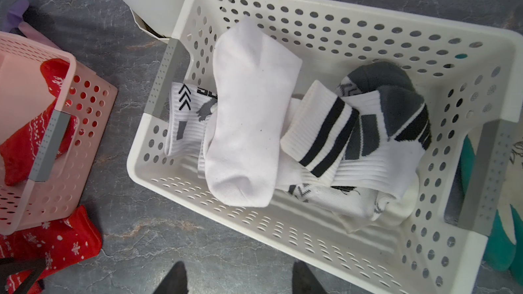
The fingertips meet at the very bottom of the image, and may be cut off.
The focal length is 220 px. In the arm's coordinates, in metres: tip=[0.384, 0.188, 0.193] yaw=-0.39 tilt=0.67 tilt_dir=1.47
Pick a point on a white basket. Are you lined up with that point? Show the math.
White basket: at (465, 63)
Going straight down, the gripper lands at: (263, 235)
Error right in the picture ≈ 0.181 m
Error up in the picture ≈ 0.140 m
Picture right, in the arm's axes = (cos(yaw), sin(yaw)) = (cos(-0.39), sin(-0.39)) = (0.925, -0.380)
Picture up, in the arm's axes = (-sin(yaw), cos(yaw)) = (0.380, 0.925)
Move = error right × picture right + error up × picture up = 0.181 × (0.925, -0.380) + 0.140 × (0.380, 0.925) = (0.221, 0.061) m
Target = tip + move = (0.384, 0.188) + (0.221, 0.061) = (0.605, 0.249) m
Distance to move = √(0.221² + 0.061²) = 0.229 m
Lined up (within 0.02 m)? 0.229 ≥ 0.02, so no
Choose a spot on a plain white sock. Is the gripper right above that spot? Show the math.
Plain white sock: at (256, 68)
Going straight down, the gripper lands at: (263, 235)
Error right in the picture ≈ -0.006 m
Error up in the picture ≈ 0.146 m
Picture right, in the arm's axes = (cos(yaw), sin(yaw)) = (cos(-0.39), sin(-0.39)) = (0.925, -0.380)
Picture up, in the arm's axes = (-sin(yaw), cos(yaw)) = (0.380, 0.925)
Move = error right × picture right + error up × picture up = -0.006 × (0.925, -0.380) + 0.146 × (0.380, 0.925) = (0.050, 0.137) m
Target = tip + move = (0.384, 0.188) + (0.050, 0.137) = (0.434, 0.325) m
Distance to move = √(0.050² + 0.137²) = 0.146 m
Lined up (within 0.02 m)? 0.146 ≥ 0.02, so no
